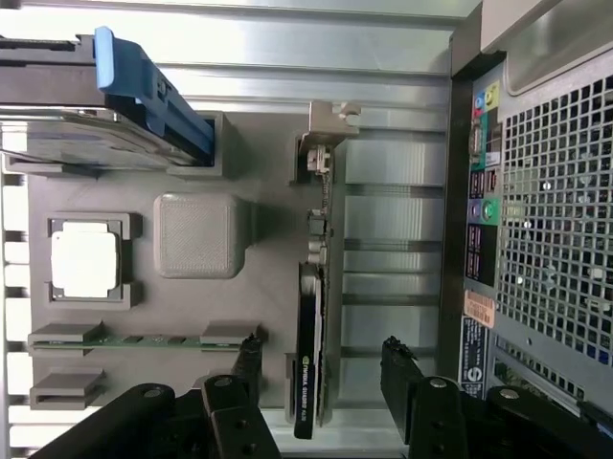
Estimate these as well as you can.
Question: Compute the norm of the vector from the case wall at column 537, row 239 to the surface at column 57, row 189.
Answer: 29.5 centimetres

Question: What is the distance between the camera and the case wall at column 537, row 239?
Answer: 18.5 centimetres

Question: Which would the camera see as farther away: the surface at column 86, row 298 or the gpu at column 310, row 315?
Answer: The surface at column 86, row 298

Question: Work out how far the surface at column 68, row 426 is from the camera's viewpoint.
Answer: 27.5 centimetres

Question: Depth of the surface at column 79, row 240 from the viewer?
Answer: 24.5 centimetres

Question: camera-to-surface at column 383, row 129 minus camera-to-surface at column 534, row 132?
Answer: 8.2 centimetres

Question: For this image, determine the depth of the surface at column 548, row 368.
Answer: 17.8 centimetres

